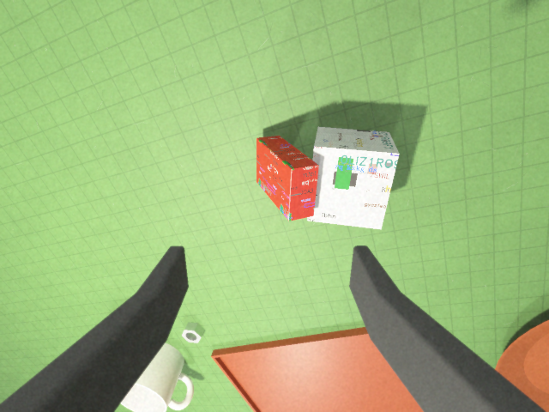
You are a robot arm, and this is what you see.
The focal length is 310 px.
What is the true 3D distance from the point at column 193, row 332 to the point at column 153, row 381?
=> Approximately 8.6cm
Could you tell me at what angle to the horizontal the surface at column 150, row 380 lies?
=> Approximately 88°
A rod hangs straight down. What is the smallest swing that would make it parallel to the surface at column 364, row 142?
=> Approximately 0°
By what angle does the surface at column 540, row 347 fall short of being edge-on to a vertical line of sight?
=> Approximately 90°
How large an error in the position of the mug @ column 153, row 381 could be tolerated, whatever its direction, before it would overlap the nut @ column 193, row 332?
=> Approximately 5.1cm
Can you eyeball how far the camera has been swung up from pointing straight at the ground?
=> Approximately 31°
